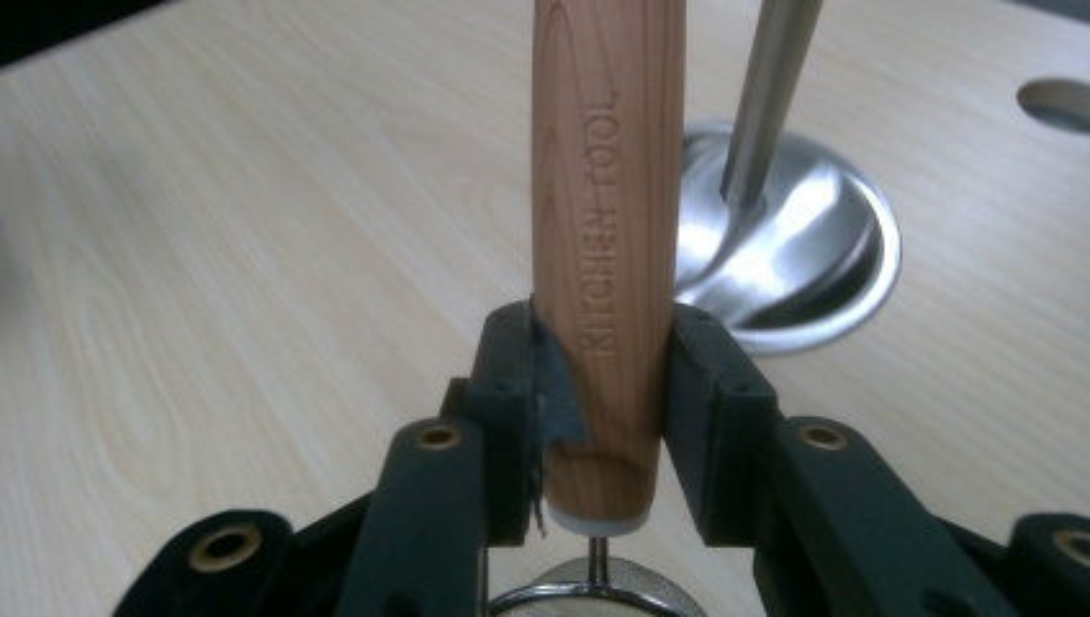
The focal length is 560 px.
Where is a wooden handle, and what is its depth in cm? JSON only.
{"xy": [607, 42], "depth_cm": 7.6}
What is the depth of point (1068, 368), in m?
0.208
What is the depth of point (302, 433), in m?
0.224
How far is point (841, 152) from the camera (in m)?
0.281
